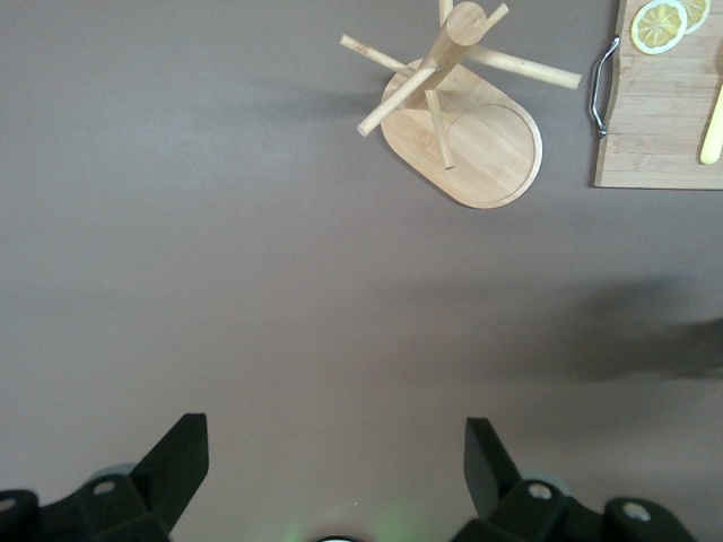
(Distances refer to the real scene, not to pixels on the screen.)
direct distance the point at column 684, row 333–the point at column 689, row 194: 196 mm
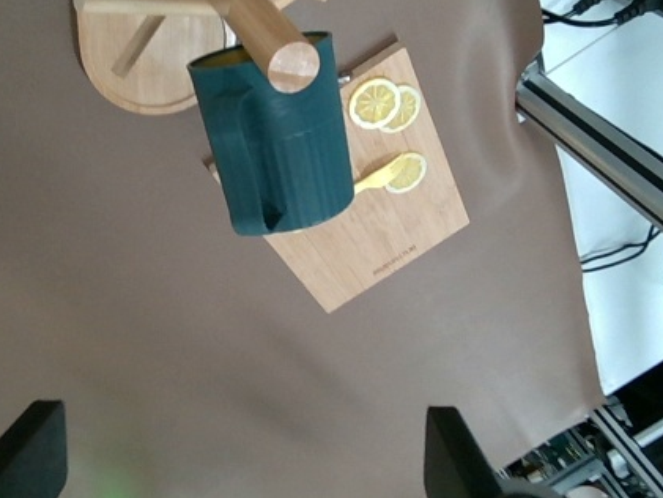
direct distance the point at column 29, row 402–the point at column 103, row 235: 282 mm
